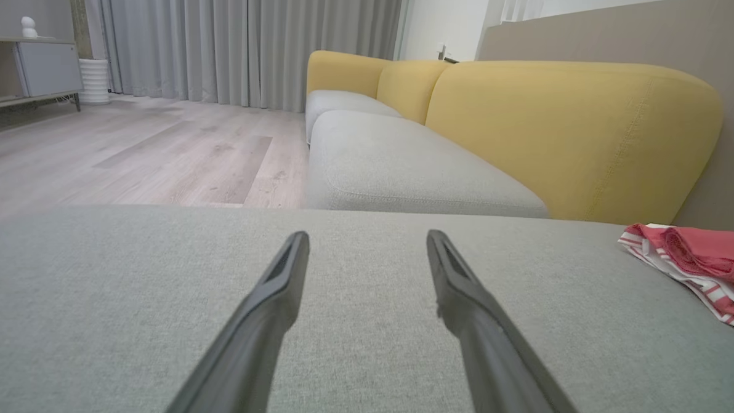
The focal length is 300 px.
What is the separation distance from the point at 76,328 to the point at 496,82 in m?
1.235

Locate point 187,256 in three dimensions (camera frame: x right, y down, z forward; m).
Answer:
(-0.168, 0.047, 0.276)

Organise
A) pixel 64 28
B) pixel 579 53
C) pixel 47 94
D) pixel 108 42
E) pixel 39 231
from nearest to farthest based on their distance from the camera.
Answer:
1. pixel 39 231
2. pixel 579 53
3. pixel 47 94
4. pixel 64 28
5. pixel 108 42

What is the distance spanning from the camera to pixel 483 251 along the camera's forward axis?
354mm

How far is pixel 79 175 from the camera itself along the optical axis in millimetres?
1221

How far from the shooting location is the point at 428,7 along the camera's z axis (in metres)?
2.549

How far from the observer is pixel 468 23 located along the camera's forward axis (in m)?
1.872

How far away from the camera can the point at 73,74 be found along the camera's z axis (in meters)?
2.058

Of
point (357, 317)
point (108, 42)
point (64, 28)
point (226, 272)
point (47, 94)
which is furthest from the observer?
point (108, 42)

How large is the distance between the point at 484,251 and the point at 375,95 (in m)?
2.588

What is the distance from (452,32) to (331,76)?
1.074 meters

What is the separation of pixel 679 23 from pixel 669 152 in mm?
437

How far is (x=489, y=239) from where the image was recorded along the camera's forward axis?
0.389 m

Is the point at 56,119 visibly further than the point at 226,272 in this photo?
Yes

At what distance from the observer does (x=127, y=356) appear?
0.177 metres

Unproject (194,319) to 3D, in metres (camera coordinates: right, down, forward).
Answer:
(-0.124, 0.081, 0.210)

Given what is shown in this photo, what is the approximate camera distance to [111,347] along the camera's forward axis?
18.1 centimetres

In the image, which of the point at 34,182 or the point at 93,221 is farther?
the point at 34,182

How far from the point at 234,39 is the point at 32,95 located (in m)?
1.854

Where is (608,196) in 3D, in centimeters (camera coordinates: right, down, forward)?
(55.9, -2.5, 68.5)

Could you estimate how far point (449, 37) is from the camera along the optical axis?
2.126m

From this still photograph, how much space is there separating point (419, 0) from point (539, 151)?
8.499 ft
